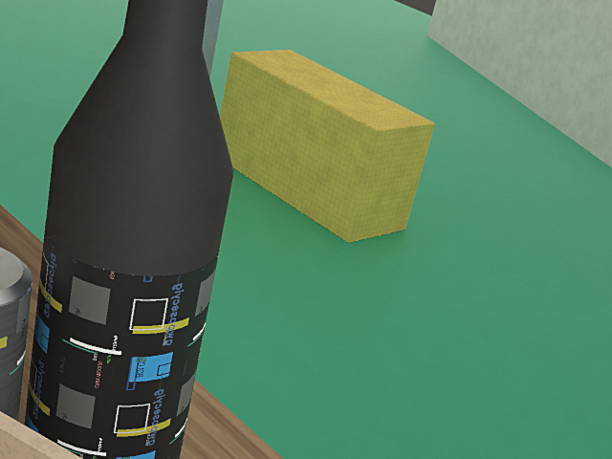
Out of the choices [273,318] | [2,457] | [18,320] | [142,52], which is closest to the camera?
[2,457]

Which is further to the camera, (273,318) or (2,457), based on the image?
(273,318)

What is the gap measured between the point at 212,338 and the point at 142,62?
186.1 centimetres

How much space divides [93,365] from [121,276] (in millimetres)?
46

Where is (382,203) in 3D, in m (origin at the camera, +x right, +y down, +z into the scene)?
(0.217, -0.075, 2.826)

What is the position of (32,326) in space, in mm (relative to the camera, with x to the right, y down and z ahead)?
(-172, 61, 621)

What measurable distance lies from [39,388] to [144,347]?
0.192 feet

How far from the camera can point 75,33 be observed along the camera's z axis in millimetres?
4069

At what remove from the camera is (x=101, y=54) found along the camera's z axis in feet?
12.80

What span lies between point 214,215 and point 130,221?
0.04 metres

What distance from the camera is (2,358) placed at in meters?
0.41

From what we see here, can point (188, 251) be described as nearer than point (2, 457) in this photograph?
No

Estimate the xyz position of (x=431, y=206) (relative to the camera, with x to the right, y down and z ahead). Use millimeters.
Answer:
(405, -75, 3188)

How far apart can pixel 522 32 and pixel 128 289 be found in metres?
4.38

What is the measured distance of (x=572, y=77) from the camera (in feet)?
13.76

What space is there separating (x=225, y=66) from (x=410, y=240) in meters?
1.52

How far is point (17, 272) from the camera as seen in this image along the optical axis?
1.366 feet

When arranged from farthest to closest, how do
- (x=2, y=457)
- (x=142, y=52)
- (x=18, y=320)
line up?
(x=18, y=320) → (x=142, y=52) → (x=2, y=457)

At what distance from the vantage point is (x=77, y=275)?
40.6 cm

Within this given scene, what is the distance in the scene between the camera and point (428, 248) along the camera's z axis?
9.487ft

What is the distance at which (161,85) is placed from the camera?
15.18 inches

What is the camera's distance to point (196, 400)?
0.59 meters
